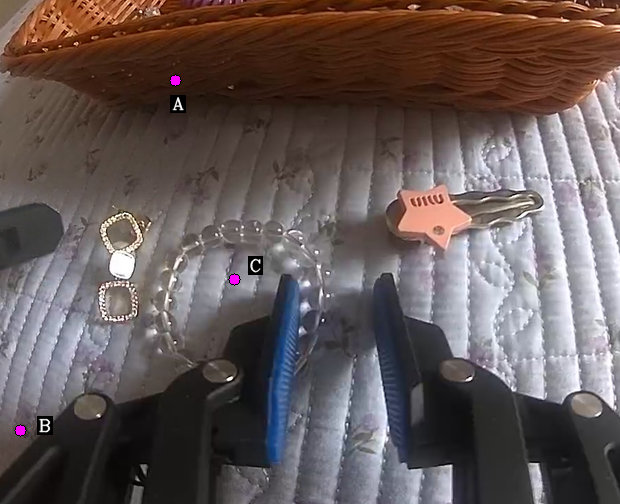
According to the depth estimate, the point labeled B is five inches from the camera.
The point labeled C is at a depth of six inches.
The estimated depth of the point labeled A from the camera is six inches.
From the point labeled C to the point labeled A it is three inches.
